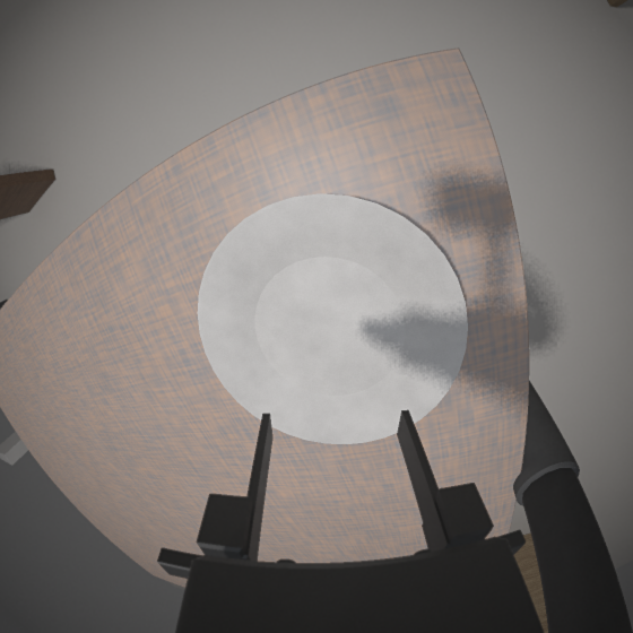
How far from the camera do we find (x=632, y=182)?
2.022 ft

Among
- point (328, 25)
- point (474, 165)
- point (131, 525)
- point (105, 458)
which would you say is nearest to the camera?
point (474, 165)

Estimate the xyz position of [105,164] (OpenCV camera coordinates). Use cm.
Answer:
(-87.6, -63.2, 97.7)

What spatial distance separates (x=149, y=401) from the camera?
0.349 m

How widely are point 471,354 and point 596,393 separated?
4.367 ft

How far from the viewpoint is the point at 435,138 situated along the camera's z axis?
185 mm

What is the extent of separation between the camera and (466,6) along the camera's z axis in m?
0.542

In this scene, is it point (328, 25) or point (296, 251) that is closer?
point (296, 251)

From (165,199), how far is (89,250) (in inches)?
5.11

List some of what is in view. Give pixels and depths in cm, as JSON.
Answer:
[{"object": "plate", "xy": [332, 318], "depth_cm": 25.0}]

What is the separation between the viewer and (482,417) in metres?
0.264

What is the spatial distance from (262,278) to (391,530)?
1.275 ft

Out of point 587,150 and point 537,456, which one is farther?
point 587,150

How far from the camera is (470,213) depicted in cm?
20.1

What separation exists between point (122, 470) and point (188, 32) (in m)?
1.351

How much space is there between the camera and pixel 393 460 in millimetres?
305

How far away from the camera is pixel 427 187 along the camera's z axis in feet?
0.658

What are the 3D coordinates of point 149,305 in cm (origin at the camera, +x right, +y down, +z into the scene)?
(-17.2, -1.1, 28.9)
